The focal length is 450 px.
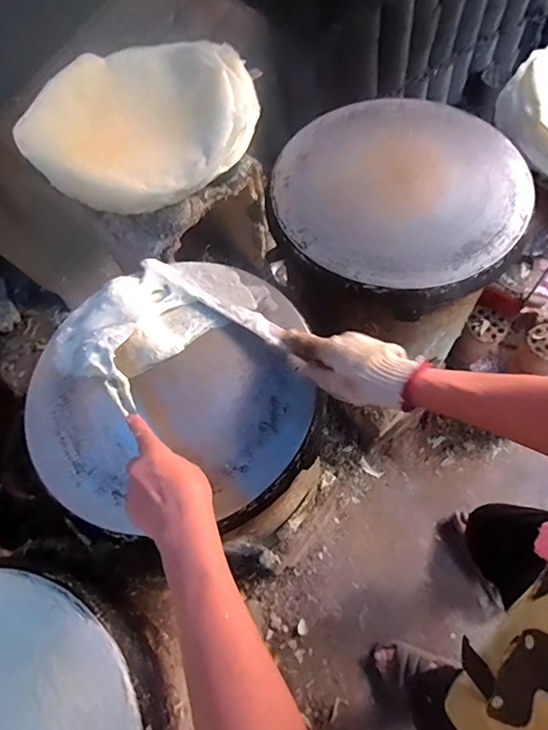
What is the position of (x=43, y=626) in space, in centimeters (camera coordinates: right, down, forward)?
(-23.8, 26.8, 47.5)

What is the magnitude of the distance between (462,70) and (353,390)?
154.8 centimetres

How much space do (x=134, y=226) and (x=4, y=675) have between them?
660 mm

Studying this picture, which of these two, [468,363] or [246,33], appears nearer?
[468,363]

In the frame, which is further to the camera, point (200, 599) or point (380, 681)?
point (380, 681)

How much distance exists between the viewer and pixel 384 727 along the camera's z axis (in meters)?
1.08

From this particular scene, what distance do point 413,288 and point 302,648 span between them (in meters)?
0.98

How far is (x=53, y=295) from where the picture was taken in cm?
165.6

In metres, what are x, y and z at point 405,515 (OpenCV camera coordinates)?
(0.359, 0.411, 1.249)

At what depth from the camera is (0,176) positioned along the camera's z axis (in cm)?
136.6

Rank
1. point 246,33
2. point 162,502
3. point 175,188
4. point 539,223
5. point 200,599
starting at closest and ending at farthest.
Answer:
point 200,599
point 162,502
point 175,188
point 539,223
point 246,33

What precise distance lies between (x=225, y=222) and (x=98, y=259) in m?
0.69

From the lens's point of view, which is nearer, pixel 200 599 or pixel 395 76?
pixel 200 599

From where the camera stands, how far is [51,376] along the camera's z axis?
23.78 inches

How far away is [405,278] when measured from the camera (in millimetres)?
600

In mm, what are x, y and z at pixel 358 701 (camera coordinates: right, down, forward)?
(202, 804, 1101)

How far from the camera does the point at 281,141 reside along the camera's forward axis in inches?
59.09

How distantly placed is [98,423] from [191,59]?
651 millimetres

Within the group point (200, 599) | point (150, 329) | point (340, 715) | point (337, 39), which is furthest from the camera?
point (337, 39)

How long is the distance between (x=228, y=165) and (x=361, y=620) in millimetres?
1105

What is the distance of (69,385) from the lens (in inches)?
23.56

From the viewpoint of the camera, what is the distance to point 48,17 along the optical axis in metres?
1.32

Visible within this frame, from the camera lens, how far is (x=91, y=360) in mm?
530
